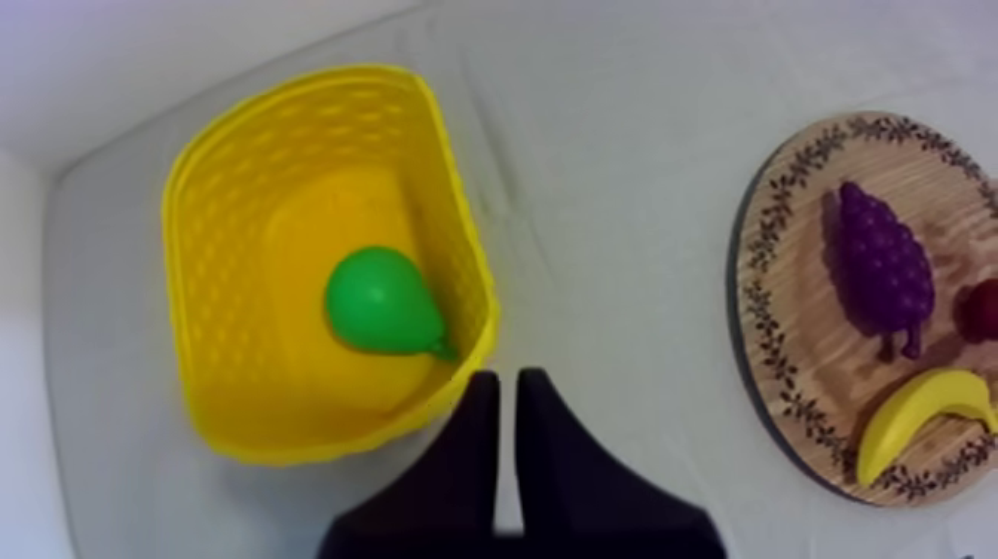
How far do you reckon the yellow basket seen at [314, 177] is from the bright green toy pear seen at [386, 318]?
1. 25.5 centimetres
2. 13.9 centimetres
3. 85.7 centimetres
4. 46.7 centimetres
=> 2.
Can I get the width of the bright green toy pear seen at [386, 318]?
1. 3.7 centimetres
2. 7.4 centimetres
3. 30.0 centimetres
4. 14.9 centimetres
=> 2.
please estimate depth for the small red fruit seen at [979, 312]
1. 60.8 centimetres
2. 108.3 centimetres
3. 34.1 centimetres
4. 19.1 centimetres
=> 3.
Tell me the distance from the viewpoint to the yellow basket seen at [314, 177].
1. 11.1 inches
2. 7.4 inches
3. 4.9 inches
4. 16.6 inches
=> 4.
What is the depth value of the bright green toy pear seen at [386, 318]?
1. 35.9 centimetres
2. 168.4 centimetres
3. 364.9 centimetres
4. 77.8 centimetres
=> 1.
